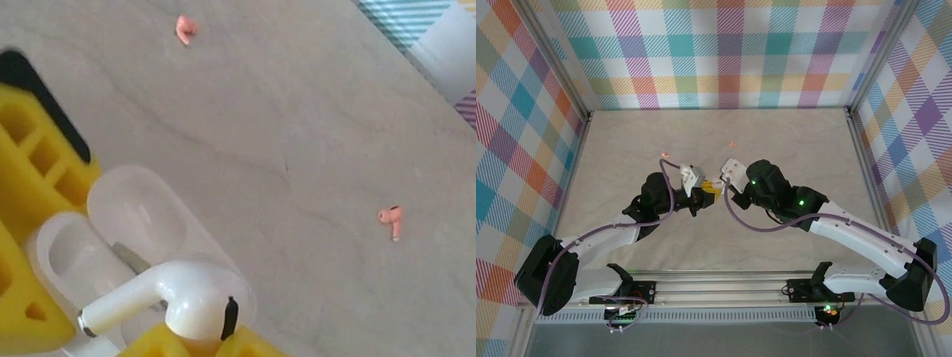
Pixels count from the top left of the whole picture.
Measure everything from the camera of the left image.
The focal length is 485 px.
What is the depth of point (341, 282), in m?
0.404
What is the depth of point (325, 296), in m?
0.393
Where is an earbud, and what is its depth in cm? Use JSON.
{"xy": [182, 307], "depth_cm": 8.5}
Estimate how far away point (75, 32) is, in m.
0.449
